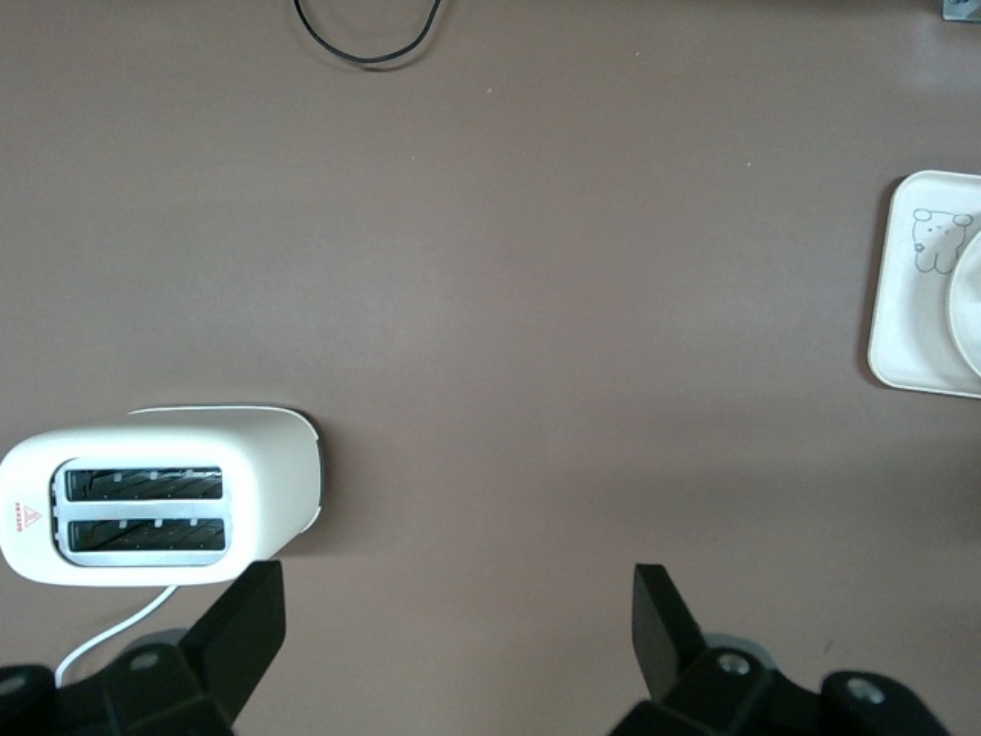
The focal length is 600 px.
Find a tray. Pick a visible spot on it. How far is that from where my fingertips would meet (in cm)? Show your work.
Where the fingertips would meet: at (457, 599), depth ≈ 16.4 cm
Tray: at (903, 307), depth ≈ 60.5 cm
Ahead = object depth − fingertip depth = 60.5 − 16.4 = 44.1 cm
Right of the fingertips ≈ 43.0 cm
Down from the fingertips ≈ -13.1 cm
Straight-line distance = √(ahead² + right² + down²) = √(44.1² + 43.0² + (-13.1)²) = 63.0 cm
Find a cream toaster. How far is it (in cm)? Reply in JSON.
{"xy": [152, 500], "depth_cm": 49.6}
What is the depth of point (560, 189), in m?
0.614
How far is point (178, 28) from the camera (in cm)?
61.4
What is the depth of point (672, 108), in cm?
60.9
